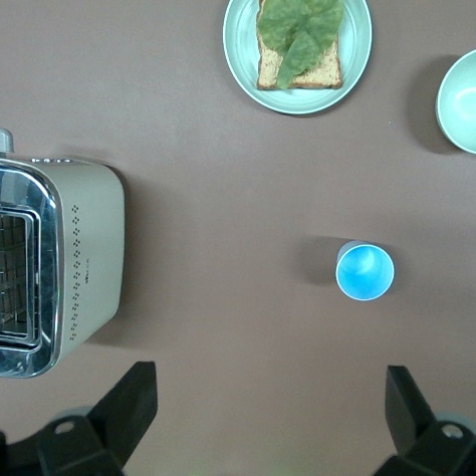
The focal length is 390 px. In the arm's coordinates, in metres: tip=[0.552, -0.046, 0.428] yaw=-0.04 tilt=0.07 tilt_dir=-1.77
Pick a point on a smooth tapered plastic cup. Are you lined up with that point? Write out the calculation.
Smooth tapered plastic cup: at (364, 267)
Where the gripper would land: (292, 236)
Offset right in the picture ≈ 0.106 m
Offset up in the picture ≈ -0.047 m
Picture right, in the arm's axes = (cos(yaw), sin(yaw)) = (cos(-0.04), sin(-0.04)) = (0.999, -0.040)
Picture up, in the arm's axes = (-sin(yaw), cos(yaw)) = (0.040, 0.999)
Move = offset right × picture right + offset up × picture up = 0.106 × (0.999, -0.040) + (-0.047) × (0.040, 0.999) = (0.104, -0.051) m
New position = tip + move = (0.552, -0.046) + (0.104, -0.051) = (0.656, -0.097) m
Distance to move = √(0.104² + (-0.051)²) = 0.116 m
Lined up (within 0.02 m)? 0.116 ≥ 0.02, so no
